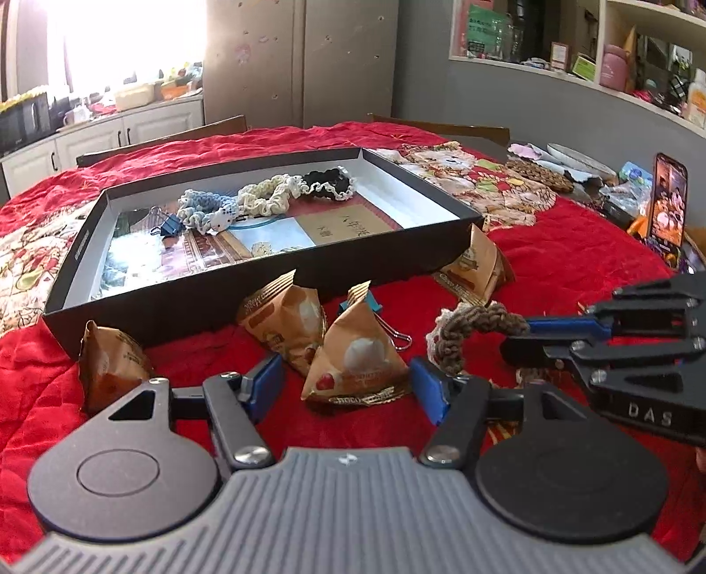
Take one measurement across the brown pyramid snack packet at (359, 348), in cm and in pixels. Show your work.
Actual span ≈ 4.0 cm
Opposite edges: (308, 372), (388, 336)
Span in the image = √((388 - 308)² + (372 - 336)²) = 88 px
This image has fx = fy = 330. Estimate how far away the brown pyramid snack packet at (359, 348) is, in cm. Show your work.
Distance from the camera = focal length × actual span / span in the image = 330 × 4.0 / 88 = 15.0 cm
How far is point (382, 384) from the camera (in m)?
0.148
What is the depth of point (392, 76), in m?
1.415
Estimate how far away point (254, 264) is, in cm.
17.7
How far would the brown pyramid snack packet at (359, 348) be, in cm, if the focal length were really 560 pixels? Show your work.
Distance from the camera = focal length × actual span / span in the image = 560 × 4.0 / 88 = 25.5 cm
